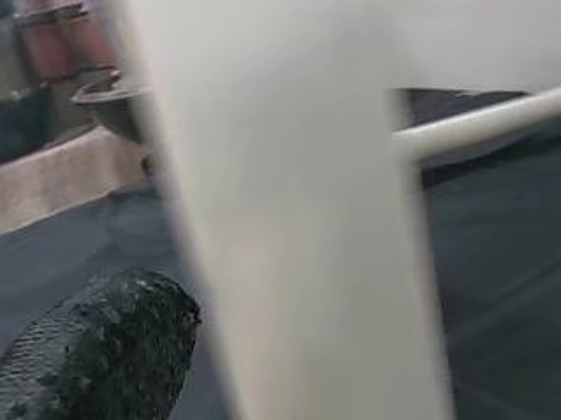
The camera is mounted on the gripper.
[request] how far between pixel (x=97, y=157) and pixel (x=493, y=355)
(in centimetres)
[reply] Close to 104.4 centimeters.
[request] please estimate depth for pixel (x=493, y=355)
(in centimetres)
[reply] Close to 35.2 centimeters.
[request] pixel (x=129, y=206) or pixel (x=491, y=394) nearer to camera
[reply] Pixel (x=491, y=394) is nearer.
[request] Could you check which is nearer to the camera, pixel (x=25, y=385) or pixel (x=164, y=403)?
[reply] Should be pixel (x=25, y=385).
